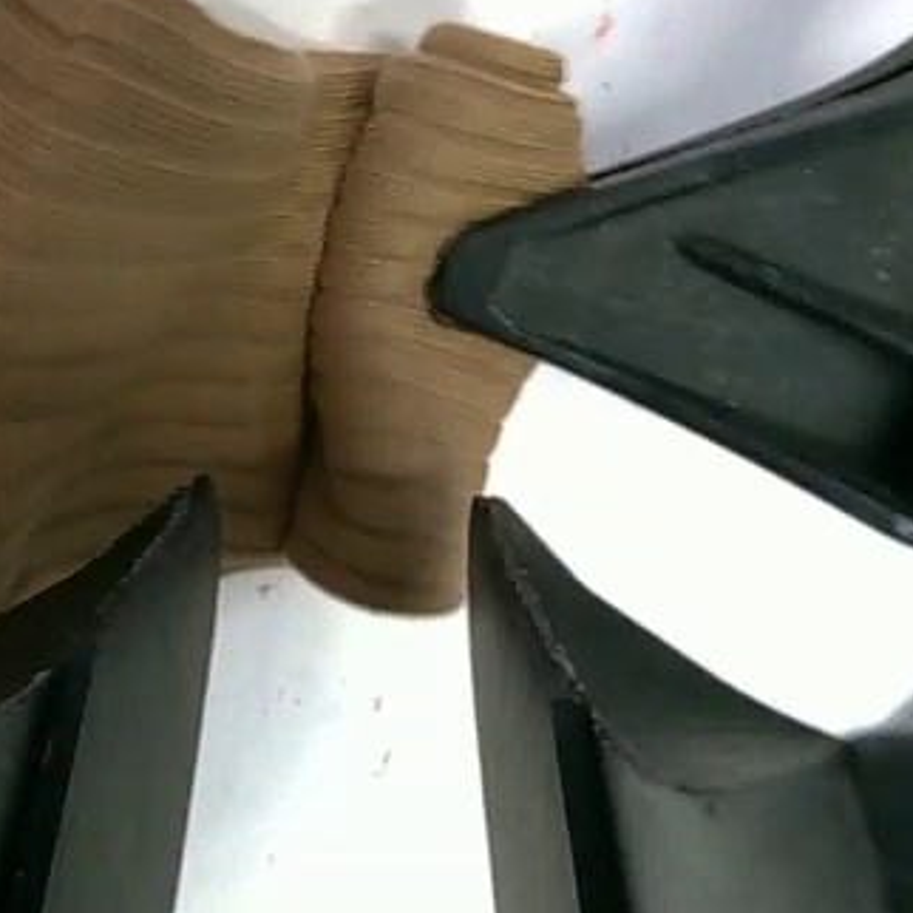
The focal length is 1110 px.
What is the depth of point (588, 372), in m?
0.164
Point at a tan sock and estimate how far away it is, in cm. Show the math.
Position in the image: (469, 137)
Edge pixels: (348, 601), (497, 39)
Apparent size = √((497 - 348)² + (601 - 39)²) = 581 px
Physical size ≈ 8.7 cm
Distance = focal length × physical size / apparent size = 1110 × 8.7 / 581 = 16.6 cm
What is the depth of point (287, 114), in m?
0.152
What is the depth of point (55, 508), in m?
0.150
